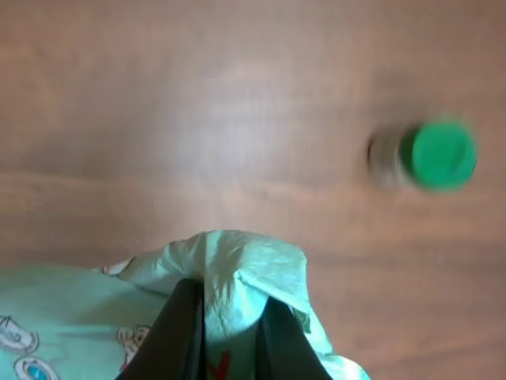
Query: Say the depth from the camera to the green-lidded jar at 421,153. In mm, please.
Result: about 395 mm
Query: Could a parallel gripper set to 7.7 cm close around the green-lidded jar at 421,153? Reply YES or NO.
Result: YES
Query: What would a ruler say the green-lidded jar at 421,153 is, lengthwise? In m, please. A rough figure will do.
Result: about 0.10 m
